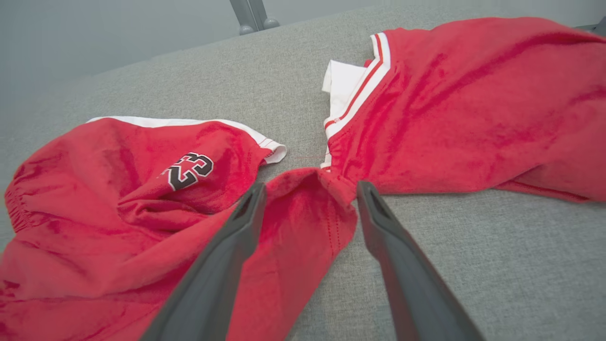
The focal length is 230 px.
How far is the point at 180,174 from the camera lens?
0.562 ft

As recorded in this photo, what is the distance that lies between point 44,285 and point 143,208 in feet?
0.256

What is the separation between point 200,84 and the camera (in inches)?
11.12

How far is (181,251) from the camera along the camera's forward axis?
0.403 ft

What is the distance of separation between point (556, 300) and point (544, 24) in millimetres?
214

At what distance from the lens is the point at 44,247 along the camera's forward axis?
167 millimetres

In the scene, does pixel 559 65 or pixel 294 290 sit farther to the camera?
pixel 559 65

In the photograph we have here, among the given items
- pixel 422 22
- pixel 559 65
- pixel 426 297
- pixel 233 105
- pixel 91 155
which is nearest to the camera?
pixel 426 297

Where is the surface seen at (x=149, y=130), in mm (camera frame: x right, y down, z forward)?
(-149, -38, 225)

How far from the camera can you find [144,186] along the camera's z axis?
0.557 ft

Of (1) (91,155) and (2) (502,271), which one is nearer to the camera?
(2) (502,271)

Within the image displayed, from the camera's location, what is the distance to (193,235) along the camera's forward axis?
125 millimetres

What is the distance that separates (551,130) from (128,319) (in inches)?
12.27

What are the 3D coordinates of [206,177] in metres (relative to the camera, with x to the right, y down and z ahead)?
(-0.073, 0.007, 0.178)

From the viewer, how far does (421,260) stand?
0.226 feet

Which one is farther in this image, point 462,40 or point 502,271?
point 462,40

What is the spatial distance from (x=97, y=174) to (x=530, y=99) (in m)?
0.336

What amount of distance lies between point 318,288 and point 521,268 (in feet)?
0.430

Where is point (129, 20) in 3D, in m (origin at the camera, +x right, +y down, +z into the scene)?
(-0.430, -0.367, 0.559)

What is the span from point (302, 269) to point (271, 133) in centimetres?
12.7

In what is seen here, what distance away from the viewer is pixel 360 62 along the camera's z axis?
0.253m

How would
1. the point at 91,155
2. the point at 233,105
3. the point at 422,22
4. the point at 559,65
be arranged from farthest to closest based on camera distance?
the point at 422,22, the point at 233,105, the point at 91,155, the point at 559,65

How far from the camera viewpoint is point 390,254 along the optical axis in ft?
0.241
